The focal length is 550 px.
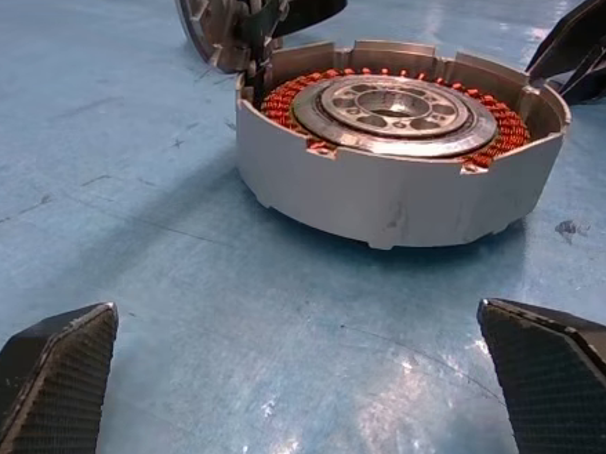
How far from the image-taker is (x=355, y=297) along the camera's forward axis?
0.137m

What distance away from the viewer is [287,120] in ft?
0.530

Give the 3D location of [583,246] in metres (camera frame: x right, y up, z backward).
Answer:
(0.080, -0.006, -0.164)

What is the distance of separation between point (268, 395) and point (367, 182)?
0.178 feet

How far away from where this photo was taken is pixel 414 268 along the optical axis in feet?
0.488

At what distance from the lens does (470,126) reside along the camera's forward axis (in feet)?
0.533

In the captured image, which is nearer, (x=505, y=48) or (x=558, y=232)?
(x=558, y=232)

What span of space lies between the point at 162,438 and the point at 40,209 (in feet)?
0.301

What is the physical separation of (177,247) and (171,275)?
0.012 meters

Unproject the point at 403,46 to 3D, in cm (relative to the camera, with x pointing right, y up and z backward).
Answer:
(3.5, 6.4, -20.2)

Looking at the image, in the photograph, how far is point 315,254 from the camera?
150mm

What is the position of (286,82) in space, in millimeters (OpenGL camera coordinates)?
(-6, 49, -190)

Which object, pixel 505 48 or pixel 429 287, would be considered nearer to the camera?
pixel 429 287

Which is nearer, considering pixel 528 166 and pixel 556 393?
pixel 556 393

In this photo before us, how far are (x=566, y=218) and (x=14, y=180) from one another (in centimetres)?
17.6

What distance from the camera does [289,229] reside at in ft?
0.523

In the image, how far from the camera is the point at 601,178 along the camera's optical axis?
7.96 inches

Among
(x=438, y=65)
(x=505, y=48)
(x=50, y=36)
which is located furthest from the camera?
(x=505, y=48)

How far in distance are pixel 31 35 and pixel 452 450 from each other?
311mm

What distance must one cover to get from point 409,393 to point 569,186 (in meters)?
0.118

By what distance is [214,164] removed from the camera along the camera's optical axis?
18.8cm

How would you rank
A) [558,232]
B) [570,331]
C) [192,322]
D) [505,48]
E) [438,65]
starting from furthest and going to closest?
1. [505,48]
2. [438,65]
3. [558,232]
4. [192,322]
5. [570,331]

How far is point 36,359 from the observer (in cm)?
7.0
